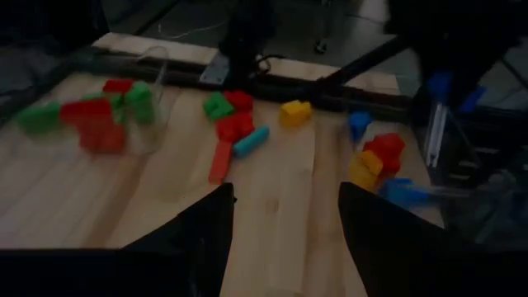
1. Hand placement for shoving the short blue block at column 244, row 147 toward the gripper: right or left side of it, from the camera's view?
left
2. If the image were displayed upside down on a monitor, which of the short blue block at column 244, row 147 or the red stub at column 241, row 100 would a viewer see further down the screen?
the red stub
